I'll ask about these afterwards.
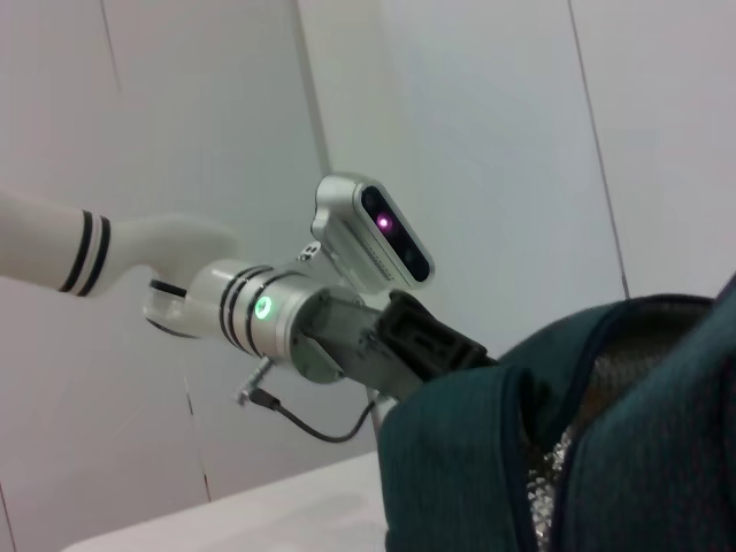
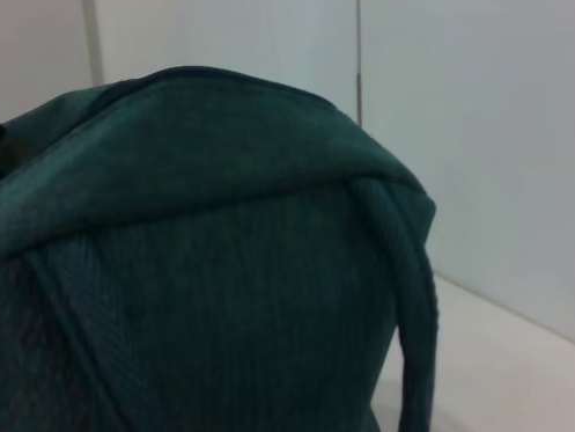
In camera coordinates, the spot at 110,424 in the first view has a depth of 56.8 inches.
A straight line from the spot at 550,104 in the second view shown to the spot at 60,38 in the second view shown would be 39.8 inches long.
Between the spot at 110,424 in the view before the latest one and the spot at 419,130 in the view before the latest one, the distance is 35.5 inches.
